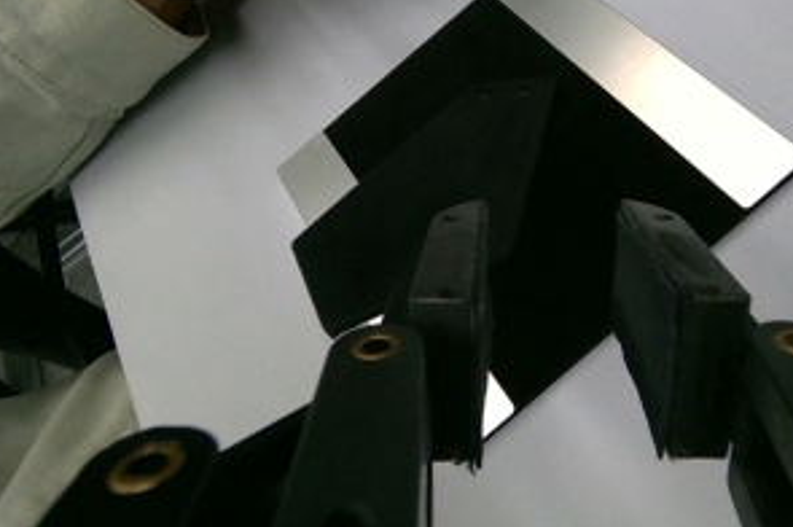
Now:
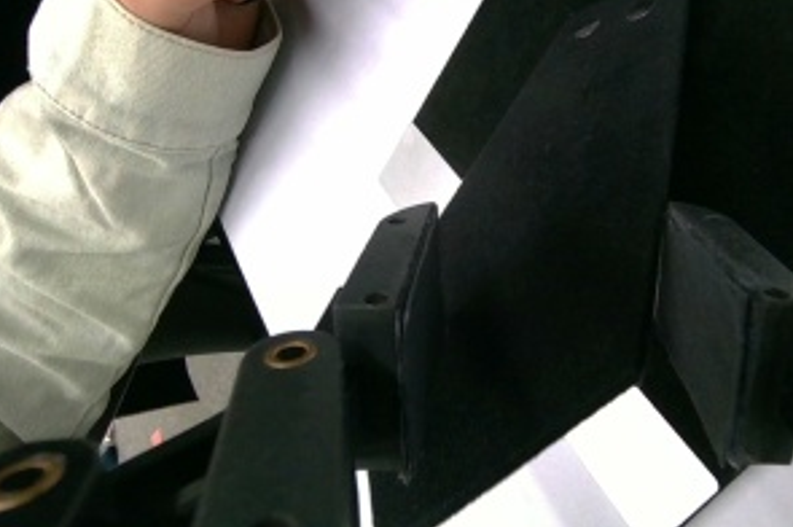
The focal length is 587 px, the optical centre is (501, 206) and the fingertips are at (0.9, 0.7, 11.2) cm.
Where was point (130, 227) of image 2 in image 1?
out of view
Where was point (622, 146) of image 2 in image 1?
[498, 172]
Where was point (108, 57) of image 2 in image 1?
out of view
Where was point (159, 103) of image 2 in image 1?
[84, 48]
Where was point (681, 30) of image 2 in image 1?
[546, 110]
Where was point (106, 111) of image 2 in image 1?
[26, 37]
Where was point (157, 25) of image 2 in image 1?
out of view
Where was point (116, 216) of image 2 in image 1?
out of view
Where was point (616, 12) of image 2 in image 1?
[506, 89]
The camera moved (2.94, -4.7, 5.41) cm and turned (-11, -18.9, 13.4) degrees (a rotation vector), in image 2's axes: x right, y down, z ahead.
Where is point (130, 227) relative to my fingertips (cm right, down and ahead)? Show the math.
In image 1: out of view, so can't triangulate
Estimated depth ≈ 29.3 cm
Right of the camera ≈ -18.7 cm
Down from the camera ≈ 1.0 cm
Offset = (right, down, depth) - fingertips = (-18.7, 1.0, 29.3) - (0.9, 0.7, 11.2) = (-19.6, 0.3, 18.1) cm
Between the fingers? no
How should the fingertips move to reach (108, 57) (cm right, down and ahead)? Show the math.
In image 1: out of view, so can't triangulate
Estimated depth ≈ 23.1 cm
Right of the camera = (x - centre x) × depth / focal length = (108 - 501) × 23.1 / 587 = -15.5 cm
Down from the camera = (y - centre y) × depth / focal length = (57 - 206) × 23.1 / 587 = -5.9 cm
Offset = (right, down, depth) - fingertips = (-15.5, -5.9, 23.1) - (0.9, 0.7, 11.2) = (-16.4, -6.6, 11.9) cm
Between the fingers? no
